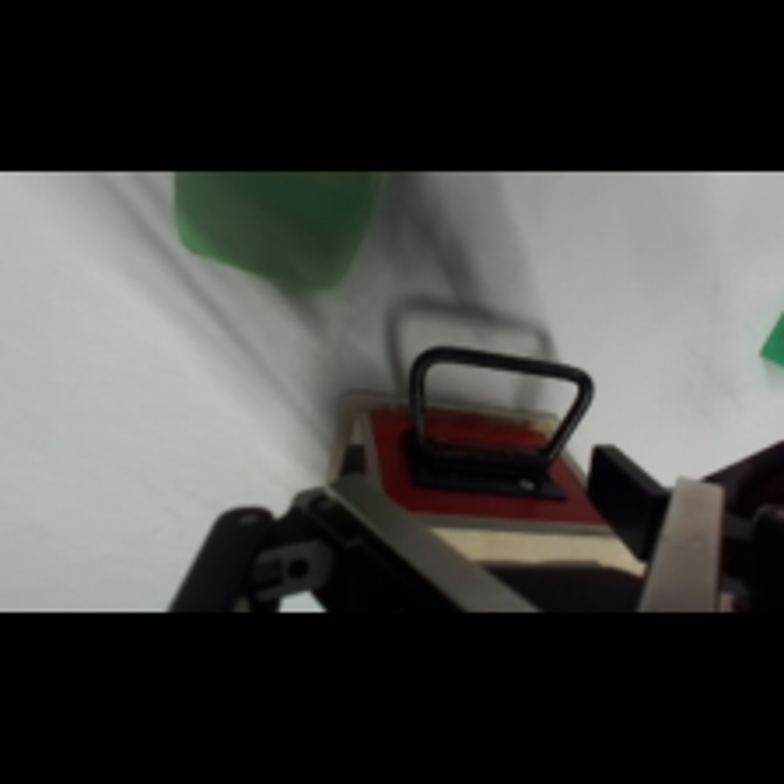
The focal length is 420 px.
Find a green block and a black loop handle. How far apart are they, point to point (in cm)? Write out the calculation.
Green block: at (295, 229), depth ~ 18.0 cm
Black loop handle: at (544, 460), depth ~ 23.8 cm
Difference in the image plane ~ 16.5 cm
Depth difference = 23.8 - 18.0 = 5.8 cm
Straight-line distance = sqrt(difference in the image plane**2 + depth difference**2) = sqrt(16.5**2 + 5.8**2) = 17.5 cm
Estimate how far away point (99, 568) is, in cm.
31.0
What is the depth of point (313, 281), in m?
0.208
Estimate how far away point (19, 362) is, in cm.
23.0
